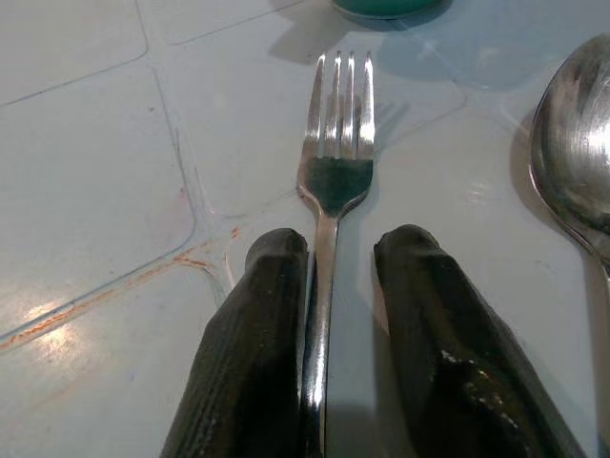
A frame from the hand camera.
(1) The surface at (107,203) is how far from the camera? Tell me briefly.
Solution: The surface at (107,203) is at a depth of 0.120 meters.
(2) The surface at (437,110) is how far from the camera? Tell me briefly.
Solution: The surface at (437,110) is at a depth of 0.135 meters.
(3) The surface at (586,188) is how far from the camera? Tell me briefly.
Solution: The surface at (586,188) is at a depth of 0.097 meters.
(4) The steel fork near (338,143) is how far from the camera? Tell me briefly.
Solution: The steel fork near (338,143) is at a depth of 0.124 meters.
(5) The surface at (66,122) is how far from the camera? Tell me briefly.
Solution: The surface at (66,122) is at a depth of 0.142 meters.
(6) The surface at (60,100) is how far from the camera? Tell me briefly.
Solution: The surface at (60,100) is at a depth of 0.150 meters.
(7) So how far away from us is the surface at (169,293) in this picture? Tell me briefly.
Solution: The surface at (169,293) has a depth from the camera of 0.102 meters.
